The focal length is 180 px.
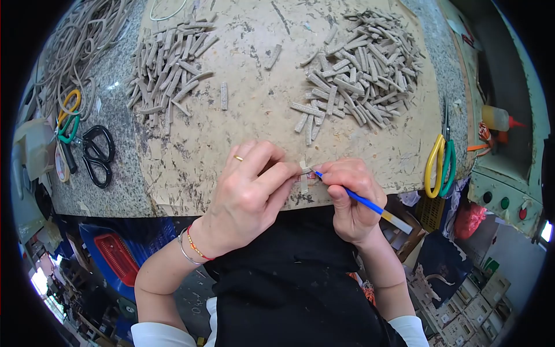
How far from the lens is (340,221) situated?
17.4cm

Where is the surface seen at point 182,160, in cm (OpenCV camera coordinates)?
(-12.2, -2.0, 19.3)

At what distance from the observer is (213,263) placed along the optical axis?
282 millimetres

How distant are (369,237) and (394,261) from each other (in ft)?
0.356

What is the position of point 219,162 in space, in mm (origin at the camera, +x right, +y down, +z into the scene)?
(-72, -17, 197)

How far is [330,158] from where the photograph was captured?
206 millimetres

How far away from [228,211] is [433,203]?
1.277 m

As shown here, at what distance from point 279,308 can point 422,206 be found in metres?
1.317

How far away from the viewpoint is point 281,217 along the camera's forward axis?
311mm

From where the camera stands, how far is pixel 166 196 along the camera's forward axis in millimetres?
202

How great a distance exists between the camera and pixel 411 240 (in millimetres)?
578

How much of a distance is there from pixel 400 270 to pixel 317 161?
0.270 m

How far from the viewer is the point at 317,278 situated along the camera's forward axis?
8.71 inches

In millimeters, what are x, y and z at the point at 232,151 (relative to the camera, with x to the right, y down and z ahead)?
(-49, -25, 173)

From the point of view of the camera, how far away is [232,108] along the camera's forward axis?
183 millimetres

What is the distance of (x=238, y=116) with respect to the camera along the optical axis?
18.6cm
